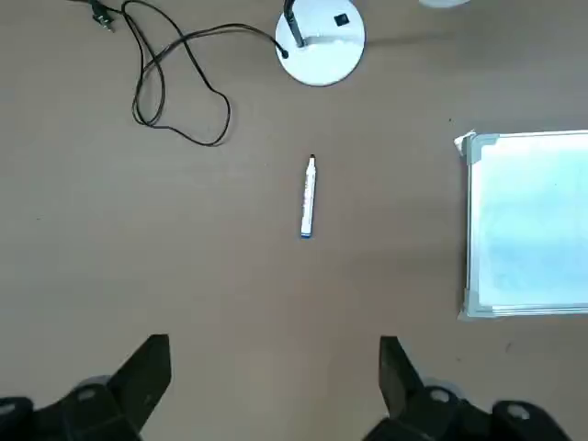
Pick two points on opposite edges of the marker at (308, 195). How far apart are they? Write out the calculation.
Physical size ≈ 13.8 cm
Edges: (305, 238), (312, 154)
Apparent size = sqrt((312 - 305)^2 + (238 - 154)^2) = 84 px
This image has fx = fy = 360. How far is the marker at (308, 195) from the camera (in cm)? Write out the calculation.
Depth = focal length * physical size / apparent size = 360 * 13.8 / 84 = 59.1 cm
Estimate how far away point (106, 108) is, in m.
0.591
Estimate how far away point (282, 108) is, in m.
0.575
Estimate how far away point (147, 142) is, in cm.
59.4
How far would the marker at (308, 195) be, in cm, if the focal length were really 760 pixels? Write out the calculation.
Depth = focal length * physical size / apparent size = 760 * 13.8 / 84 = 124.9 cm
